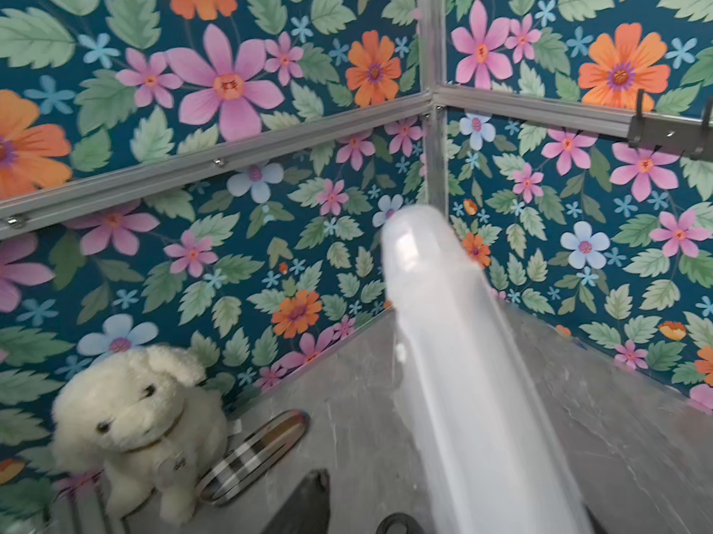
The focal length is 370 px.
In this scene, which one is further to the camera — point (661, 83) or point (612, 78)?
point (612, 78)

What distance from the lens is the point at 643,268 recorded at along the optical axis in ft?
1.732

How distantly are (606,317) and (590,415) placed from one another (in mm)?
172

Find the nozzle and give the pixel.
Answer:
(444, 357)

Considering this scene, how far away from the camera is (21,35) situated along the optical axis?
16.92 inches

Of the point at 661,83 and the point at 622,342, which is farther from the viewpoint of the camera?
the point at 622,342

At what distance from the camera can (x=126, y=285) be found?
0.564 metres

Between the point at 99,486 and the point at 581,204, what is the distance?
85.9 cm

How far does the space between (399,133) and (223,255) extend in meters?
0.397

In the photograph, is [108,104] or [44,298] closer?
[108,104]

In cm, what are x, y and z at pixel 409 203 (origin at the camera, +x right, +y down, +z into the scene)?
(12.7, -13.4, 83.9)

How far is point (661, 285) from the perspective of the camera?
513 mm

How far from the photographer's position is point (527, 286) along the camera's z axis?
0.737 m

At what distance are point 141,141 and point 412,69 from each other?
46.7 cm

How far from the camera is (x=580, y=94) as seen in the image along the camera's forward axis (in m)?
0.509

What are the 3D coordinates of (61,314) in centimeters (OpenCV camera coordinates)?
(-36.1, 5.6, 53.3)

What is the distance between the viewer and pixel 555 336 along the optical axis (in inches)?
27.26

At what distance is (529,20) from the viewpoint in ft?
1.752
